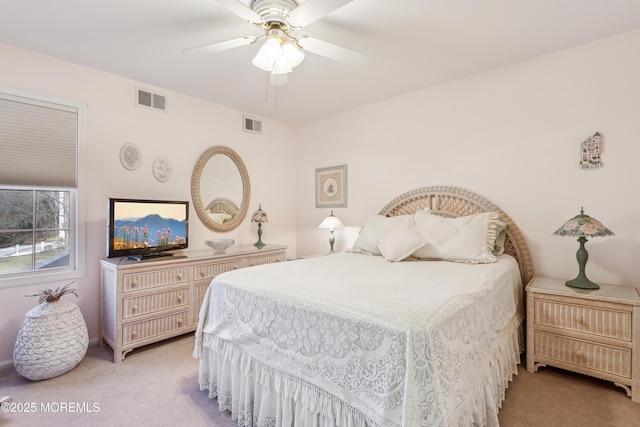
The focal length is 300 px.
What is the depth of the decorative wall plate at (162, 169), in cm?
334.6
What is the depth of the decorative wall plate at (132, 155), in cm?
310.4
